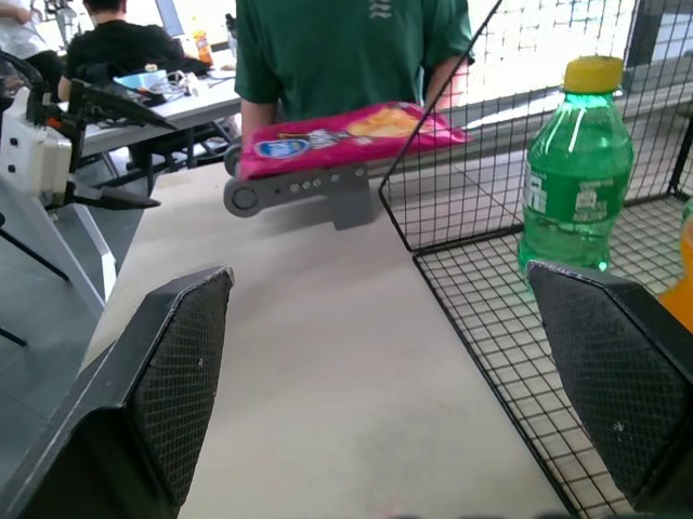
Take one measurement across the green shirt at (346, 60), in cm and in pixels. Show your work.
Physical span ≈ 47.1 cm
Opposite edges: (238, 60), (445, 60)
Apparent span = 445 − 238 = 207 px
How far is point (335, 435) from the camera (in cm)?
25.6
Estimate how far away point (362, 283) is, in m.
0.378
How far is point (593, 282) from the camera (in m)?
0.079
